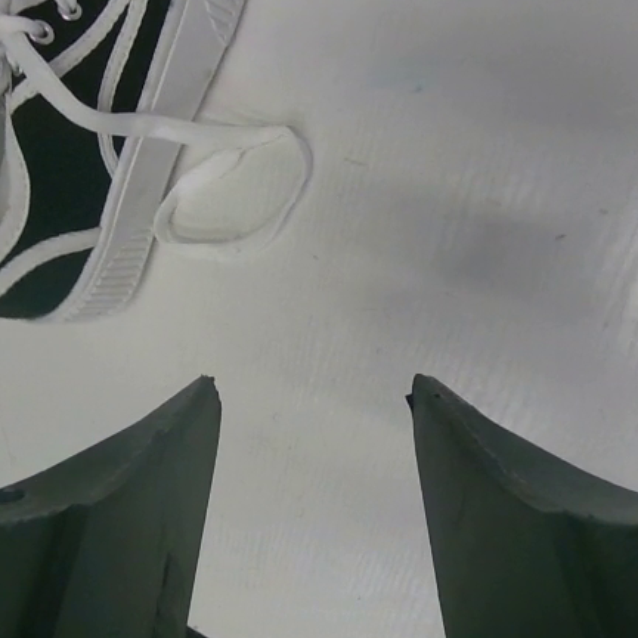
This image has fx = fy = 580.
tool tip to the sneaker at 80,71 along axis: 128 millimeters
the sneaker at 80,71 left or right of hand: left
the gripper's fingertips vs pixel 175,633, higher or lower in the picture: higher
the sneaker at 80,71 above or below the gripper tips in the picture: above
